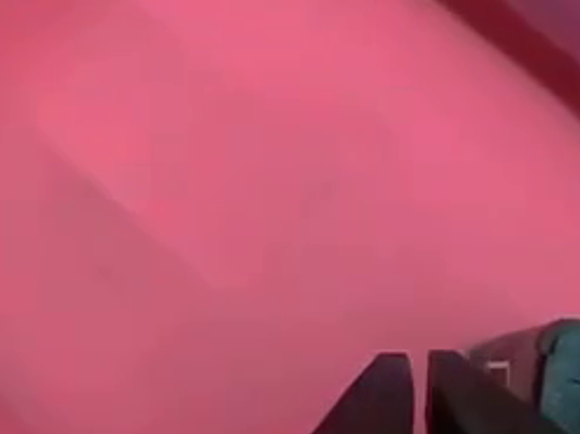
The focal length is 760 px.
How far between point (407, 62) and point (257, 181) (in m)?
0.056

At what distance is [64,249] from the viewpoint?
21.9 centimetres

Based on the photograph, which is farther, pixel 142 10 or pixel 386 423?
pixel 142 10

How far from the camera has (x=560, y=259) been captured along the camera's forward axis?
0.206 meters

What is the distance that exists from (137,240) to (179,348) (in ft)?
0.107

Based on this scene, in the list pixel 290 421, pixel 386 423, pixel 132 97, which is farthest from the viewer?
pixel 132 97

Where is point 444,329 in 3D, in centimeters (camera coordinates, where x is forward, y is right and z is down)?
(20.6, 4.3, 3.1)

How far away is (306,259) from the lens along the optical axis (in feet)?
0.698

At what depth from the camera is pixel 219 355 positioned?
8.25 inches

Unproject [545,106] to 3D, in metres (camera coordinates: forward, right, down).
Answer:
(0.214, 0.073, -0.031)

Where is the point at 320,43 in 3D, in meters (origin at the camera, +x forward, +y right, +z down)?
(0.225, 0.009, -0.050)

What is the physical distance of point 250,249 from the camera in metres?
0.215

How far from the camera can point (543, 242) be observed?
0.208 meters

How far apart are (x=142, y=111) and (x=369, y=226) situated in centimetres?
7.4

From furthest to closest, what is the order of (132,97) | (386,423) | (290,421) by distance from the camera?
(132,97) > (290,421) > (386,423)

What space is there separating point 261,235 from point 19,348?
7.3 cm

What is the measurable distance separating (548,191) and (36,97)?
0.149 meters

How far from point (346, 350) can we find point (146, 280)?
2.31 inches

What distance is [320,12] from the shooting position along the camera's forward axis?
0.226 m

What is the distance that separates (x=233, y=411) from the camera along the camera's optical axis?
206 millimetres

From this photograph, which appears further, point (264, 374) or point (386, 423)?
point (264, 374)

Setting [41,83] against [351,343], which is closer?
[351,343]

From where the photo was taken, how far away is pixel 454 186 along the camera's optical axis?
213mm
